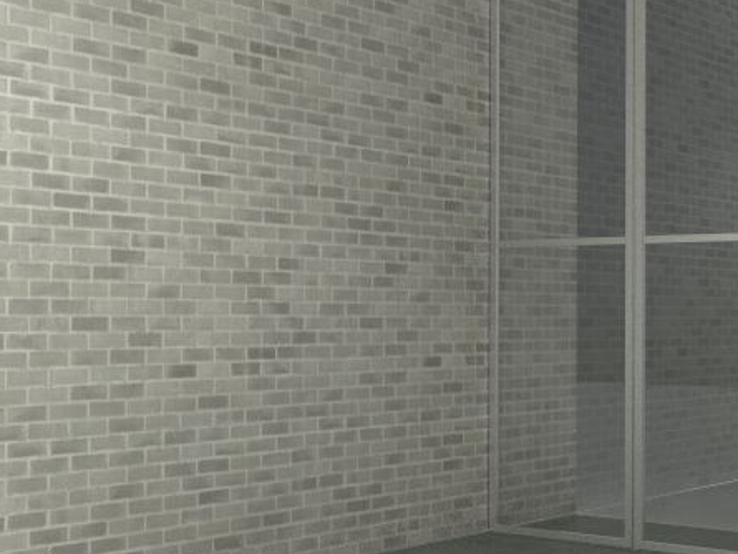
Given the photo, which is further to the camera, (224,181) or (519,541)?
(519,541)

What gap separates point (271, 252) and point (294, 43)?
1.26 m

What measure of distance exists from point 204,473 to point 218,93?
6.91 ft

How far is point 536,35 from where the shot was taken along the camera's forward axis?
1029 centimetres

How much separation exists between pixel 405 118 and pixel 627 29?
158cm

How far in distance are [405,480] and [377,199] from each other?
5.99 ft

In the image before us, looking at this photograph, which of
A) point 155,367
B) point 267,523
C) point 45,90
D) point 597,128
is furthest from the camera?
point 597,128

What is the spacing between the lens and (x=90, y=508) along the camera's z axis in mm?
7322

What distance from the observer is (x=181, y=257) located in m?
7.90

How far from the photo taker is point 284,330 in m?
8.60

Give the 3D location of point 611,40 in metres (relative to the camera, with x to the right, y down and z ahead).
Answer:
(1.58, -1.56, 9.97)

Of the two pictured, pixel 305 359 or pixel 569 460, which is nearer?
pixel 305 359

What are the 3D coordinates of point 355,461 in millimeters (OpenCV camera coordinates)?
(-86, 1148, 9162)

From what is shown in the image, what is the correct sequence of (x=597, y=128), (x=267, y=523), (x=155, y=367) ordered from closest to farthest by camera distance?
1. (x=155, y=367)
2. (x=267, y=523)
3. (x=597, y=128)

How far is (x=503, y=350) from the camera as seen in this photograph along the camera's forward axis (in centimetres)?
1038

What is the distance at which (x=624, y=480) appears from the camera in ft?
32.3

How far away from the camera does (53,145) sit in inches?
282

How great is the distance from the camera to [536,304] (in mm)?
10241

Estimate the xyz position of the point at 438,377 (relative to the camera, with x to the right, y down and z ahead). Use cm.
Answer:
(46, 67, 993)

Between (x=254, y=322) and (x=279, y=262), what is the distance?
415mm

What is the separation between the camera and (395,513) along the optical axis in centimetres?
950

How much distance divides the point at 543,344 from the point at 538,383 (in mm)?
275

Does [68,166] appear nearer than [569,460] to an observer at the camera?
Yes
